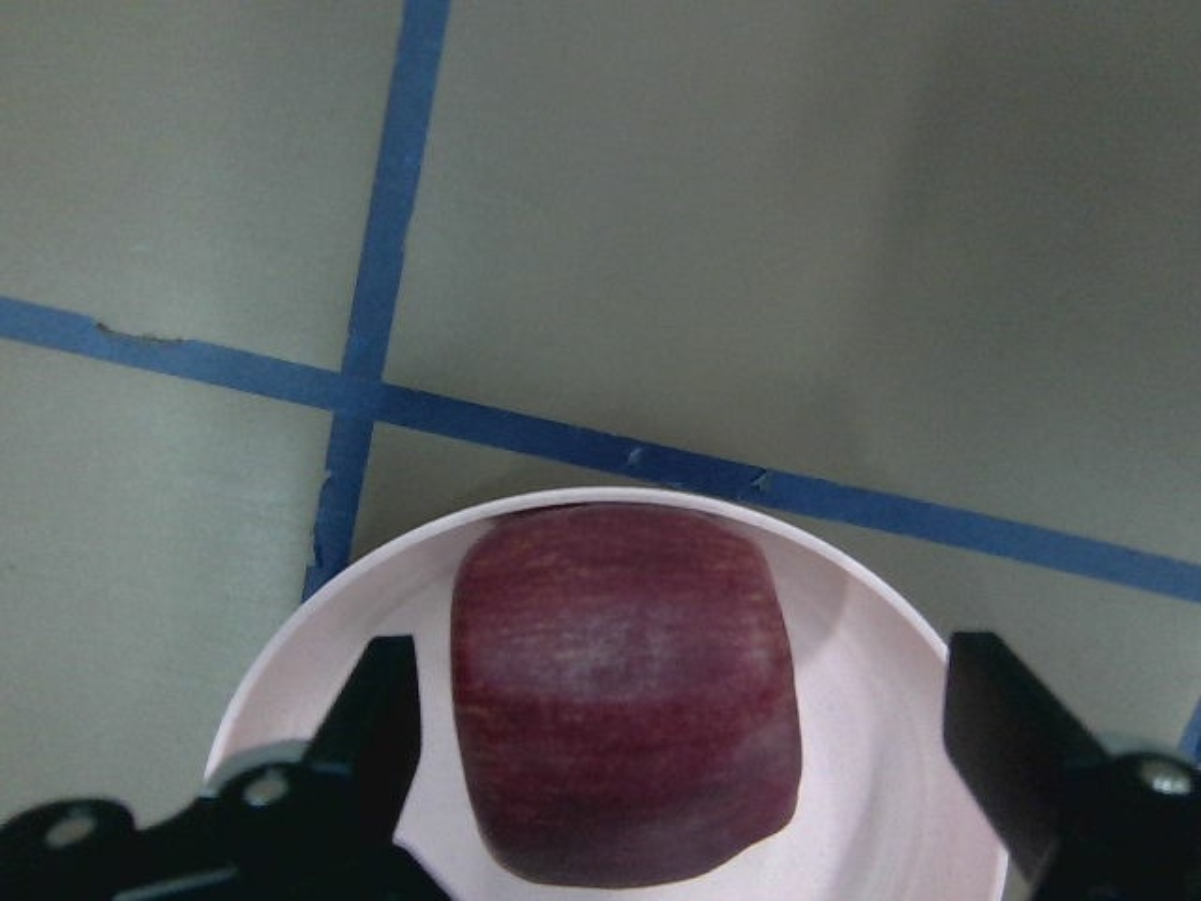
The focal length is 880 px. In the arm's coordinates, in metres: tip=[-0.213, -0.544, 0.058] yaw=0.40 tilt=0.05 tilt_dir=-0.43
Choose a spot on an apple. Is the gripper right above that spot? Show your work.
Apple: pixel (627, 723)
Spot straight below the gripper: (679, 660)
Offset right in the image ~ -0.010 m
Offset up in the image ~ -0.006 m
Image right, in the arm's axes = (cos(yaw), sin(yaw)) = (cos(0.40), sin(0.40)) = (0.921, 0.389)
Image up, in the arm's axes = (-sin(yaw), cos(yaw)) = (-0.389, 0.921)
Move = offset right * image right + offset up * image up = -0.010 * (0.921, 0.389) + (-0.006) * (-0.389, 0.921) = (-0.007, -0.009) m
Target = tip + move = (-0.213, -0.544) + (-0.007, -0.009) = (-0.220, -0.553) m
Length of the move = sqrt((-0.007)**2 + (-0.009)**2) = 0.011 m
Lined up (within 0.02 m)? 0.011 < 0.02, so yes
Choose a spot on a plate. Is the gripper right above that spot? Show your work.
Plate: pixel (890, 826)
Spot straight below the gripper: (679, 660)
Offset right in the image ~ 0.061 m
Offset up in the image ~ -0.081 m
Image right, in the arm's axes = (cos(yaw), sin(yaw)) = (cos(0.40), sin(0.40)) = (0.921, 0.389)
Image up, in the arm's axes = (-sin(yaw), cos(yaw)) = (-0.389, 0.921)
Move = offset right * image right + offset up * image up = 0.061 * (0.921, 0.389) + (-0.081) * (-0.389, 0.921) = (0.088, -0.051) m
Target = tip + move = (-0.213, -0.544) + (0.088, -0.051) = (-0.125, -0.595) m
Length of the move = sqrt(0.088**2 + (-0.051)**2) = 0.102 m
Lined up (within 0.02 m)? 0.102 >= 0.02, so no
